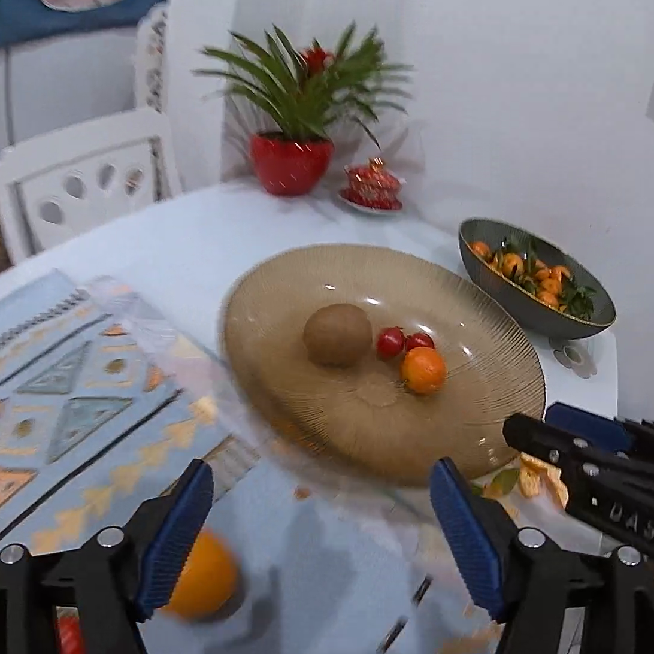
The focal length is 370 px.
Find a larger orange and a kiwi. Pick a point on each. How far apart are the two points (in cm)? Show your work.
Larger orange: at (210, 572), depth ≈ 16.3 cm
Kiwi: at (336, 334), depth ≈ 32.0 cm
Difference in the image plane ≈ 15.2 cm
Depth difference = 32.0 - 16.3 = 15.7 cm
Distance = sqrt(difference in the image plane^2 + depth difference^2) = sqrt(15.2^2 + 15.7^2) = 21.9 cm
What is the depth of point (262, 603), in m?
0.186
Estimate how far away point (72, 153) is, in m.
0.455
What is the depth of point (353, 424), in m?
0.301
